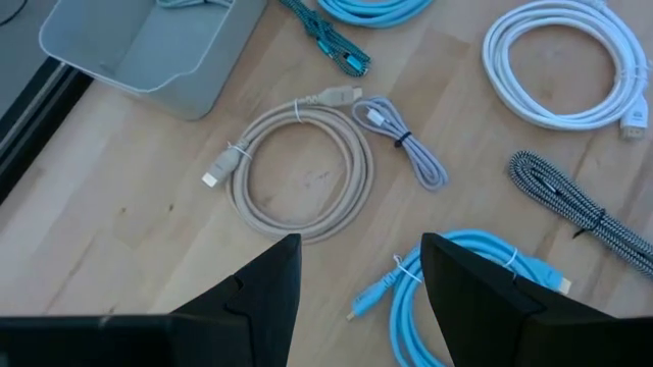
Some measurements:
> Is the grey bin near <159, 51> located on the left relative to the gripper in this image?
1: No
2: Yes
2: Yes
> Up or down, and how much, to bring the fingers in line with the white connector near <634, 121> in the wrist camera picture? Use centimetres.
0.9 cm up
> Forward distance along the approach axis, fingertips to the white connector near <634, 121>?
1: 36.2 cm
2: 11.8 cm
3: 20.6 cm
3: 20.6 cm
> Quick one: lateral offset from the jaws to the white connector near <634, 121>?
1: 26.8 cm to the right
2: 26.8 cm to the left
1: 26.8 cm to the right
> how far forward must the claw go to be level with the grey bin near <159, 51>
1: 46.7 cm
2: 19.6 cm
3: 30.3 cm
3: 30.3 cm
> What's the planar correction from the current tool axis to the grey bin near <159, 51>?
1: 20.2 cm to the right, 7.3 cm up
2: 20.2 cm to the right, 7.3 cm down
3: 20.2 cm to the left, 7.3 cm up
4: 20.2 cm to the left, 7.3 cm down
3: 20.2 cm to the left, 7.3 cm up
